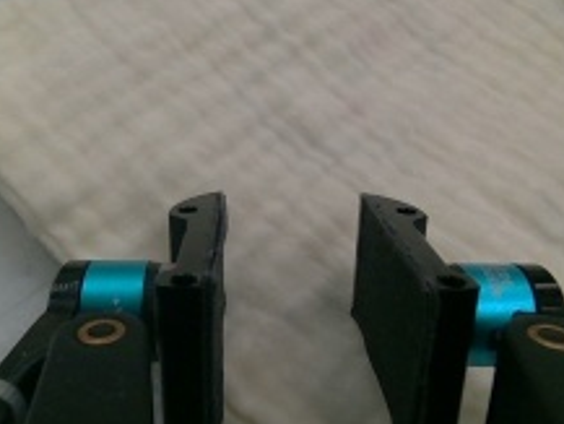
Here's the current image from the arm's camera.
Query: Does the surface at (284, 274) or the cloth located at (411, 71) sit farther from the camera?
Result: the cloth located at (411, 71)
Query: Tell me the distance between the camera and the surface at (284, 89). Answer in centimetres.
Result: roughly 13 cm
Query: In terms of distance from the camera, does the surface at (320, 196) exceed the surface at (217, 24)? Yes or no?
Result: no
